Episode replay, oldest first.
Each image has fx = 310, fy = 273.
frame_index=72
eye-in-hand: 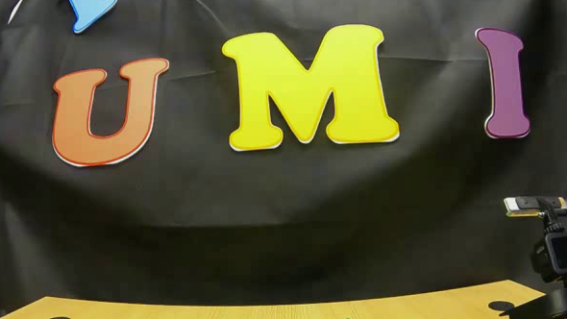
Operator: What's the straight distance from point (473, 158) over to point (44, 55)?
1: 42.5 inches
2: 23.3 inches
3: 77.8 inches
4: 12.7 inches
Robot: 1
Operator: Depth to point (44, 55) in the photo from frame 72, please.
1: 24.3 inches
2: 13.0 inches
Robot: 1
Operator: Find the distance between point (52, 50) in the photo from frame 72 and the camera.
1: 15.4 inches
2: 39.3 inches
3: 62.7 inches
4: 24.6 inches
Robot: 4
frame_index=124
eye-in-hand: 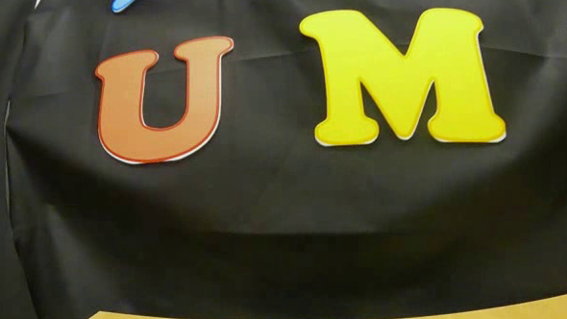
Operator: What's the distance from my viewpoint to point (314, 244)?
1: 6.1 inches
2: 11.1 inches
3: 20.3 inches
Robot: 3
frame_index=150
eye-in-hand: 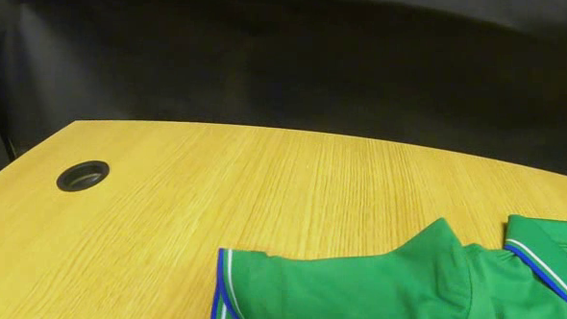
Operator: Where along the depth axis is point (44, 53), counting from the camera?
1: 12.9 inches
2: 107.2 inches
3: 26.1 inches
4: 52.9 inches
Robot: 1
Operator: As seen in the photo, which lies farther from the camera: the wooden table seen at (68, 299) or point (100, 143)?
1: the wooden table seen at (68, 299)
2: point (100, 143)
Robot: 2
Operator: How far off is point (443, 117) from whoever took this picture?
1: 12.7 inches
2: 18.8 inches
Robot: 1
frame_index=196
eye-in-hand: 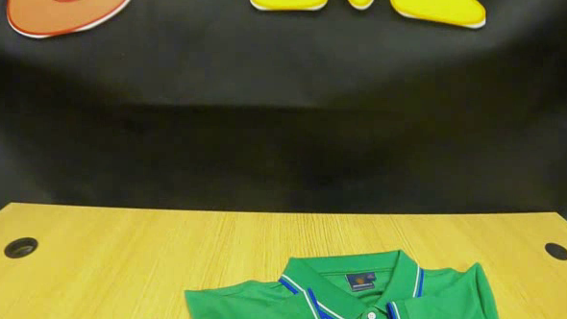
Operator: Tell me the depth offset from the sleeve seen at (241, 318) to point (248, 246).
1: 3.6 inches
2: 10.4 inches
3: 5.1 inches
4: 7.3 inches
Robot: 3
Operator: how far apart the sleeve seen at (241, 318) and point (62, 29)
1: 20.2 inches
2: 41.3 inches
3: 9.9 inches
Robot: 1
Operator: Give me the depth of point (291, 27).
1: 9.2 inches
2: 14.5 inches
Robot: 2
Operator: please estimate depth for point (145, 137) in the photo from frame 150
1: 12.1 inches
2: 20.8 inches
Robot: 1
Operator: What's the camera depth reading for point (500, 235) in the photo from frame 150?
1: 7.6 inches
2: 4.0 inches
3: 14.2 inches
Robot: 1
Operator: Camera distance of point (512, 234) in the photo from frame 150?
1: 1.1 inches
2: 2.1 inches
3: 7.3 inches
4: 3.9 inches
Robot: 3
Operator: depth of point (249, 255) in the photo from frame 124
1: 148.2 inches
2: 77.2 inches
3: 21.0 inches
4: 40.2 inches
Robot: 3
